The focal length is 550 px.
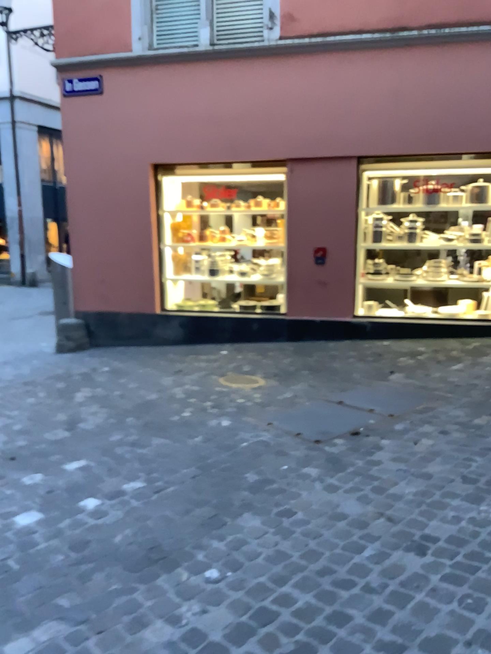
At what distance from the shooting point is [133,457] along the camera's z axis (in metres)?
3.32

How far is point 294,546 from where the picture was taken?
2.20m

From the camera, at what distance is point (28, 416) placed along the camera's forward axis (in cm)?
428

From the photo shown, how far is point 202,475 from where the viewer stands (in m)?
2.99

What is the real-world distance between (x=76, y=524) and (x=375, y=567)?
1370 millimetres

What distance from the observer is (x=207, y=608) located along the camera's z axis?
187cm

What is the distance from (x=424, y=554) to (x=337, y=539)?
342 mm

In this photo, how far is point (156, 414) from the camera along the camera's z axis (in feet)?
13.6

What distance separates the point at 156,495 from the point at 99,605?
85cm

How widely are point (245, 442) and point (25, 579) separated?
63.5 inches

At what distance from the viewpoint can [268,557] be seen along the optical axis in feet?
7.03

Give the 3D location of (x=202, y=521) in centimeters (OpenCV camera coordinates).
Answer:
(-19, 91, 247)

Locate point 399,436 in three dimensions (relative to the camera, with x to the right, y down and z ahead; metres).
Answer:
(0.95, 0.72, 3.36)

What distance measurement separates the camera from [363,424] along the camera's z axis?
365 centimetres

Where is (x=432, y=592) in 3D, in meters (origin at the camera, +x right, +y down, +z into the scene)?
(0.64, 0.93, 1.85)

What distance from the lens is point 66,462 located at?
331cm
